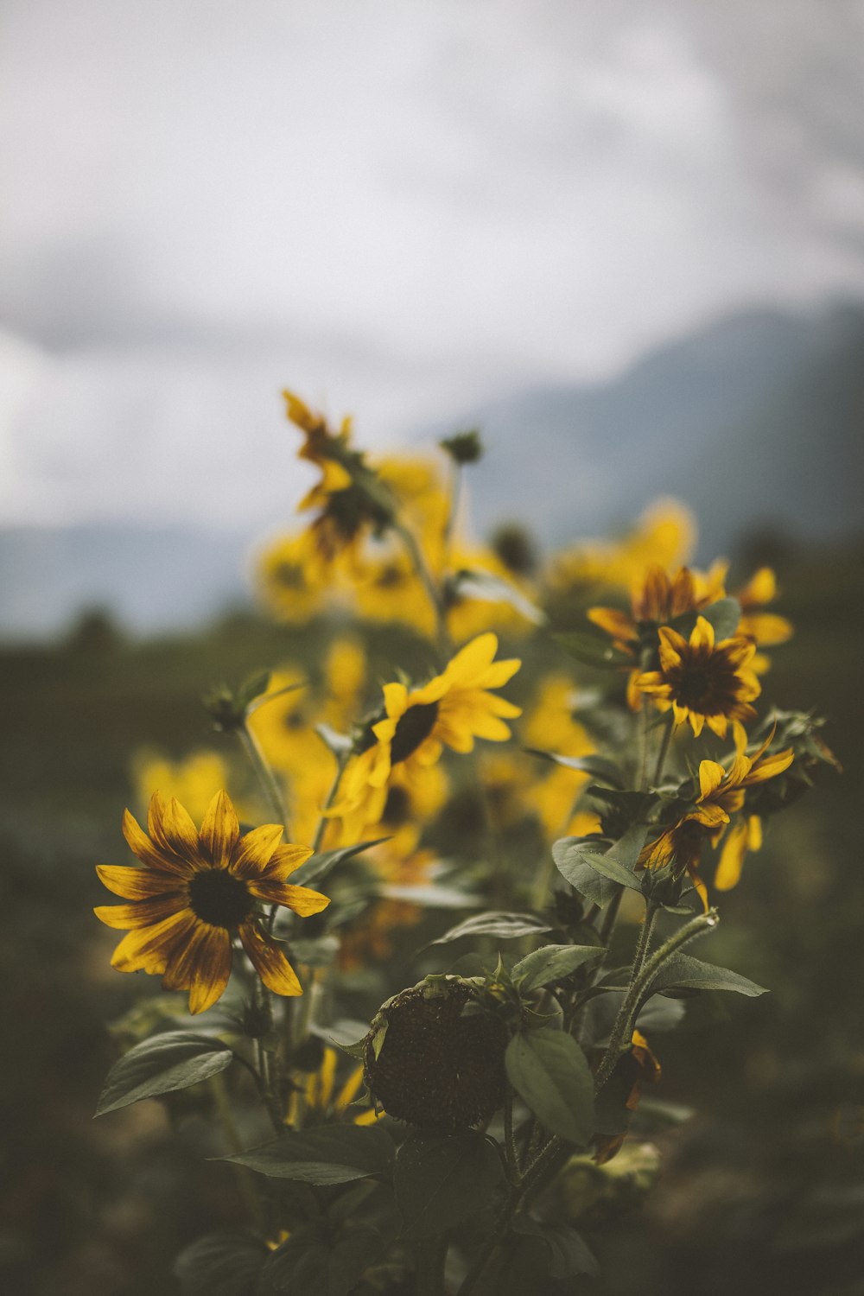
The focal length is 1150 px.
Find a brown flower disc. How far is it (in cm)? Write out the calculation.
Location: (436, 1057)
Edge pixels: (409, 990), (465, 1127)
Size in the image = √((465 − 409)² + (1127 − 990)²) = 148 px
Actual size ≈ 7.0 cm
Distance from the camera = focal length × actual size ÷ size in the image = 1150 × 7.0 ÷ 148 = 54.4 cm
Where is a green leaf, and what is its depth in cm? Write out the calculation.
Location: (323, 1155)
Edge pixels: (222, 1159), (391, 1150)
Size in the image = √((391 − 222)² + (1159 − 1150)²) = 169 px
Actual size ≈ 8.5 cm
Distance from the camera = focal length × actual size ÷ size in the image = 1150 × 8.5 ÷ 169 = 57.8 cm
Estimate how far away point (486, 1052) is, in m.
0.538
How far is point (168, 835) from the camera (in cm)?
57.9
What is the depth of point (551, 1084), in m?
0.497
